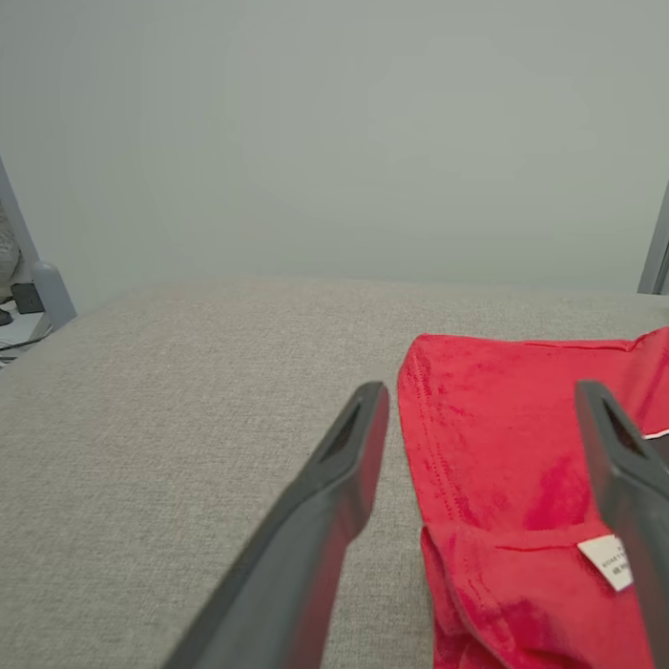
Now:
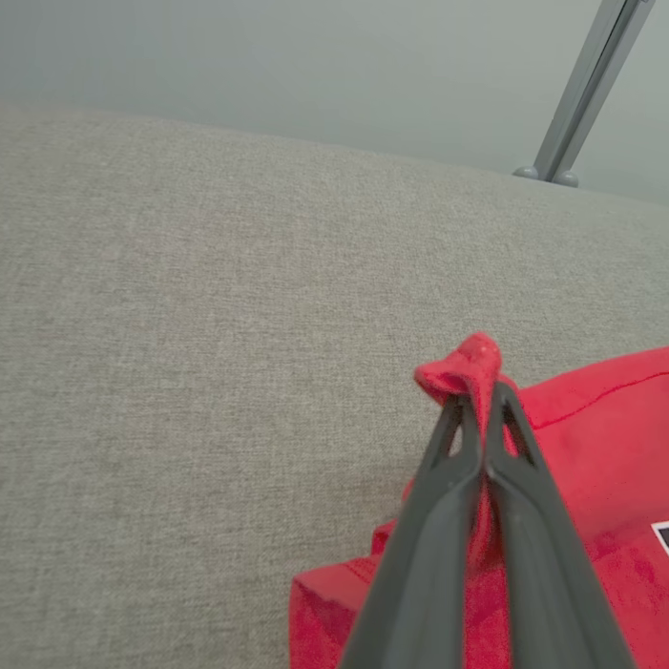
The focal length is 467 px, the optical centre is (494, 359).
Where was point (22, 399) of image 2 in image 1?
[295, 409]
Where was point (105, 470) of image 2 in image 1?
hidden
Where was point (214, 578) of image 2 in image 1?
[395, 500]
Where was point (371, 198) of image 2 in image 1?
[498, 308]
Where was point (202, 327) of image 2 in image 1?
[392, 377]
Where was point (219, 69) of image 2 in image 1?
[395, 252]
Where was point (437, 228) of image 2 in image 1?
[545, 321]
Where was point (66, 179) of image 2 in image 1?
[314, 308]
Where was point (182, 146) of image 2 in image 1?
[378, 289]
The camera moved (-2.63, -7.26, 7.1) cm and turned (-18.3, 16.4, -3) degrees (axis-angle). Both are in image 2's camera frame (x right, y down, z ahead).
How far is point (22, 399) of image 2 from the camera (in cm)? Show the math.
Same point in image 1: (295, 409)
Lens distortion: too large to triangulate
Depth ≈ 15.1 cm
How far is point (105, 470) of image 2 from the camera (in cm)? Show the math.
Same point in image 1: hidden, so can't triangulate
Depth ≈ 14.5 cm
